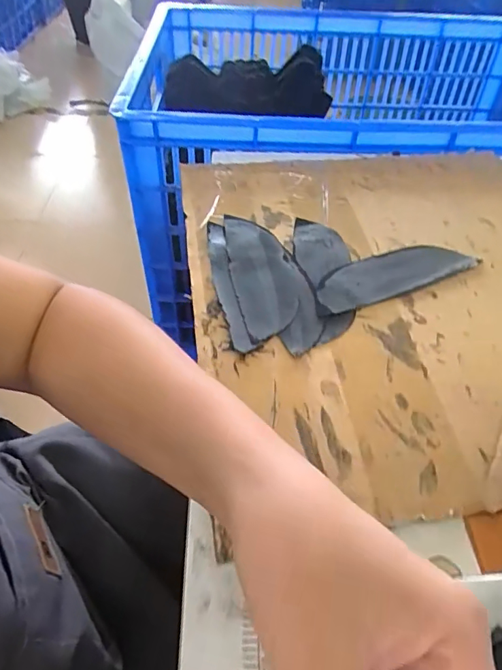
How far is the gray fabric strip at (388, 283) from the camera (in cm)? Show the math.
Opposite edges: (320, 306), (475, 258)
Real span ≈ 13.2 cm
Apparent span = √((475 - 320)² + (306 - 258)²) = 162 px
Focal length ≈ 470 px
Distance from the camera = focal length × real span / apparent span = 470 × 13.2 / 162 = 38.3 cm
